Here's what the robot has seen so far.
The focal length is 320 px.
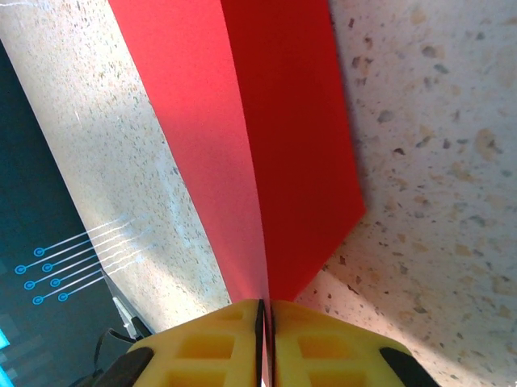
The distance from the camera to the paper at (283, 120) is 0.07 meters.
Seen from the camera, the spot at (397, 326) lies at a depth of 0.09 meters.
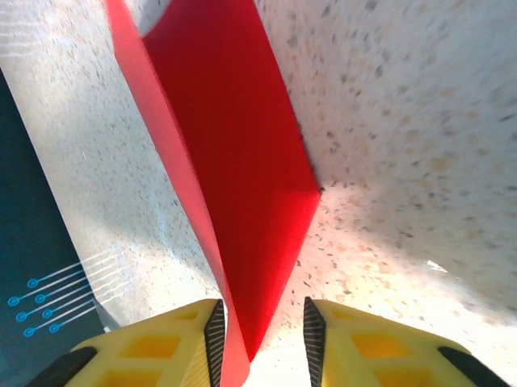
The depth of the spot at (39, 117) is 0.46 meters.
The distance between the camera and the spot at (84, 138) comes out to 0.32 meters.
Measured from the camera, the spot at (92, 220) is 0.42 meters away.
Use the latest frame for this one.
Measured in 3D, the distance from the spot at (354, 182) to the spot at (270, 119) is 0.04 meters.
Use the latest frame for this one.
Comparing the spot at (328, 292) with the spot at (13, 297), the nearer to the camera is the spot at (328, 292).
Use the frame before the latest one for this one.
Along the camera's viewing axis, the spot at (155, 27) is 0.11 meters out.
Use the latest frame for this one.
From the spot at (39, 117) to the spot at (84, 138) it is 0.21 meters.
